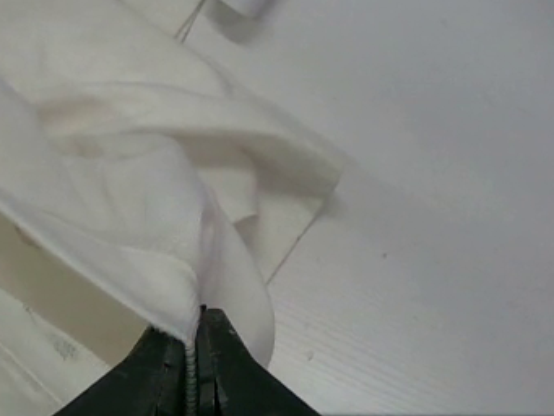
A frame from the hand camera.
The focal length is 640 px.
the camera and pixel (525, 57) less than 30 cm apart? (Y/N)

N

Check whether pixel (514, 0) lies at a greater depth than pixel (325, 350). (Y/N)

Y

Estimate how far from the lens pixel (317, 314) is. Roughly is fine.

34 cm

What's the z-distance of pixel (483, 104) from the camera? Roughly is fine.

39 cm

